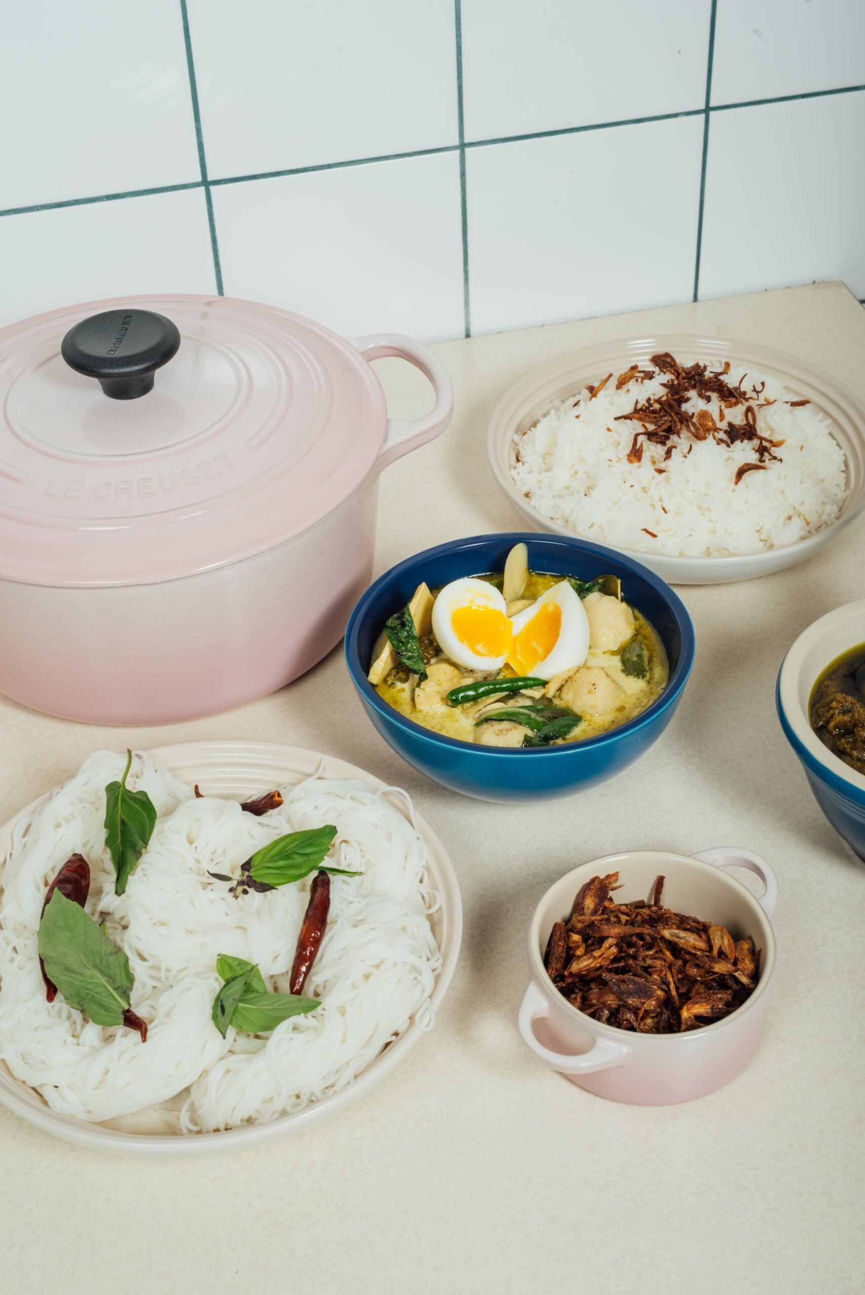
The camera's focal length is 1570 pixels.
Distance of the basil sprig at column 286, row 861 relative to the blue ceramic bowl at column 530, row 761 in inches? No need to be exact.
Close to 5 in.
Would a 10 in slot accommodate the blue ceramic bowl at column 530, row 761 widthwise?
yes
